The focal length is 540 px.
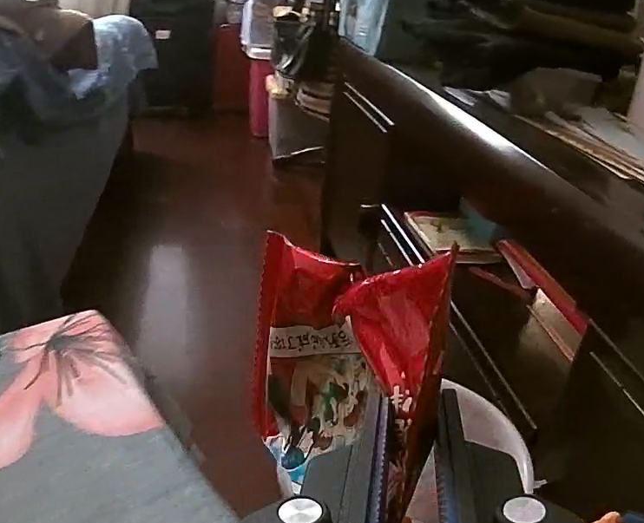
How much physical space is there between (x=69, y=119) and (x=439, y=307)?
3.567 feet

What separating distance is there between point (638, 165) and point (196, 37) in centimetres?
244.4

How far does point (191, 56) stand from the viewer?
2520mm

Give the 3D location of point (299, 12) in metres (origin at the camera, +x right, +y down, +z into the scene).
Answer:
(-0.104, -0.889, 1.763)

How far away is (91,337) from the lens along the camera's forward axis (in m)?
0.400

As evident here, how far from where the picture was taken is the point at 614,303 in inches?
15.94

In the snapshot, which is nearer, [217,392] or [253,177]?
[217,392]

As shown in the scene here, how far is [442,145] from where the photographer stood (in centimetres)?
74.5

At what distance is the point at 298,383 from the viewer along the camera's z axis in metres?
0.140

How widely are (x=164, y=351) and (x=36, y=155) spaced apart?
53.8 centimetres

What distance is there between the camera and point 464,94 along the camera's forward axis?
0.770 metres

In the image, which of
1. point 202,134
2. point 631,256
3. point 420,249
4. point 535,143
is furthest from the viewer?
point 202,134

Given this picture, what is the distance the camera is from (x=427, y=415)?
0.105 m

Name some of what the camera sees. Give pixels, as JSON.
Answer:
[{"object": "white pink-speckled trash bin", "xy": [499, 444]}, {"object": "red snack bag", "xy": [356, 353]}]

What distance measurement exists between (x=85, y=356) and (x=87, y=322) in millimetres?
46

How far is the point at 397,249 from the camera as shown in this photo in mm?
937

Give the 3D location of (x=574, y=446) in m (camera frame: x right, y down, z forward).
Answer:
(0.246, 0.186, 0.463)

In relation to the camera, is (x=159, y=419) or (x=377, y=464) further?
(x=159, y=419)
